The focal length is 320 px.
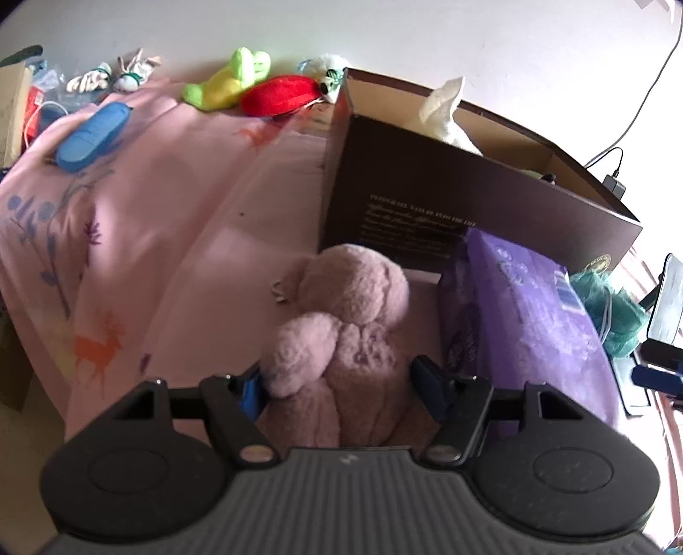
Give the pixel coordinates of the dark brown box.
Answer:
[448,201]

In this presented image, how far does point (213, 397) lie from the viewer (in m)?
0.082

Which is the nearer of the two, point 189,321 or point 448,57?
point 189,321

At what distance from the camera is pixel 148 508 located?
0.037m

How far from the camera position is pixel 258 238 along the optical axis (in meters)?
0.232

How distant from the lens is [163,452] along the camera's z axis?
0.053m

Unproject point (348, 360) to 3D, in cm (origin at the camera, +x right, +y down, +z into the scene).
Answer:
(-0.1, 3.2, 12.8)

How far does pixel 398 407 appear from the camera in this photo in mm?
125

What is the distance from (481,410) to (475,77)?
0.690 metres

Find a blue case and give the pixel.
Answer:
[92,137]

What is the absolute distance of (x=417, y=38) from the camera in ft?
1.576

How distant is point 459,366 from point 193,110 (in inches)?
20.38

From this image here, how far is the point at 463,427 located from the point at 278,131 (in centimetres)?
46.9

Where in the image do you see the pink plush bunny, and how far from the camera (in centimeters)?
(346, 337), 13.4 centimeters

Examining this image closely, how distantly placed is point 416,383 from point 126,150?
0.394 m

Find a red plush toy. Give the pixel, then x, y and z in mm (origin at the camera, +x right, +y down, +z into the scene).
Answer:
[282, 96], at (-108, -291, 427)

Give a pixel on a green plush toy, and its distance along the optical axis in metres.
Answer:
(231, 79), 0.401 metres

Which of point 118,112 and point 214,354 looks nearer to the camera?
point 214,354

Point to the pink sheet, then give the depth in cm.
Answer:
(171, 205), 26.0 cm

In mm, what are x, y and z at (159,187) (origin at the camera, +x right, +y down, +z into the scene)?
(-198, -99, 272)

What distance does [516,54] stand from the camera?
0.477 m

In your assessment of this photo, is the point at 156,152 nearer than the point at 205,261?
No

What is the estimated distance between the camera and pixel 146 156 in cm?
29.3
